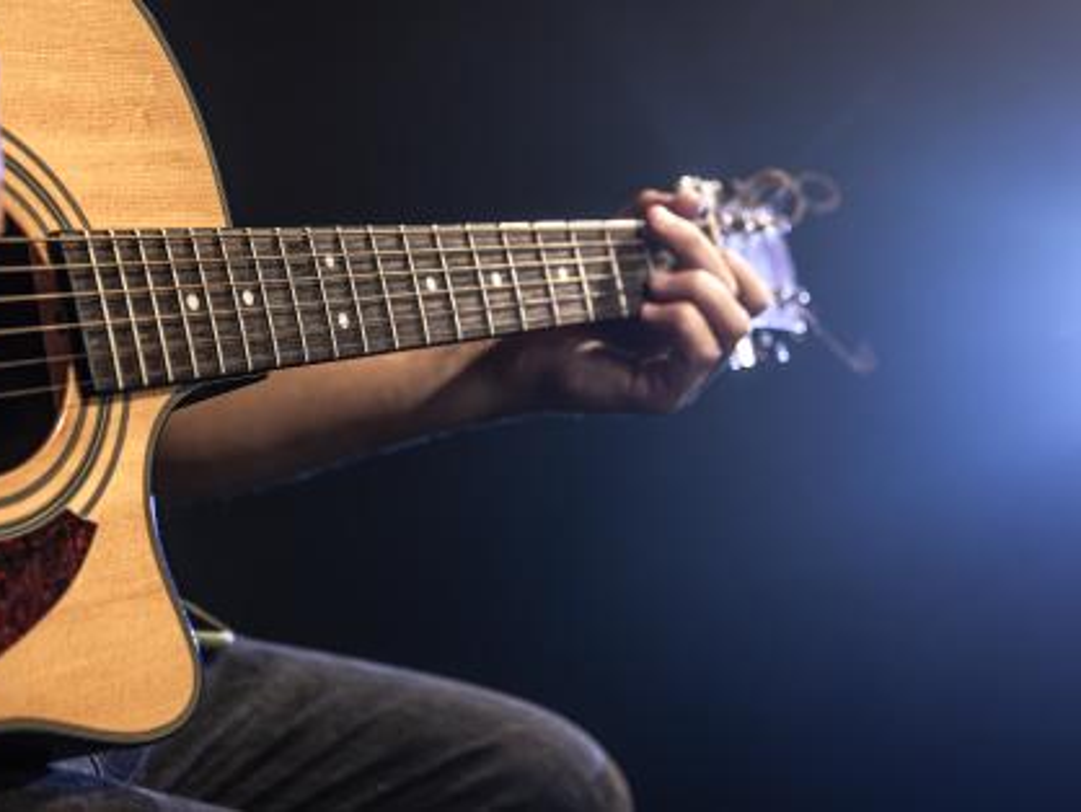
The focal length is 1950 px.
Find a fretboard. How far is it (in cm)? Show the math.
Position in the image: (334, 293)
Endpoints: (76, 314), (650, 267)
Span in the image = √((650 - 76)² + (314 - 267)²) = 576 px
Actual span ≈ 23.3 cm
Depth = focal length × actual span / span in the image = 1950 × 23.3 / 576 = 78.9 cm
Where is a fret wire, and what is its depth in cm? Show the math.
Position in the image: (130, 311)
Endpoints: (109, 231), (151, 384)
Span in the image = √((151 - 109)² + (384 - 231)²) = 159 px
Actual span ≈ 5.8 cm
Depth = focal length × actual span / span in the image = 1950 × 5.8 / 159 = 71.1 cm
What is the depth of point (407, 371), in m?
0.996
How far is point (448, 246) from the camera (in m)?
0.868
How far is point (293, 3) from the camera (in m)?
1.197
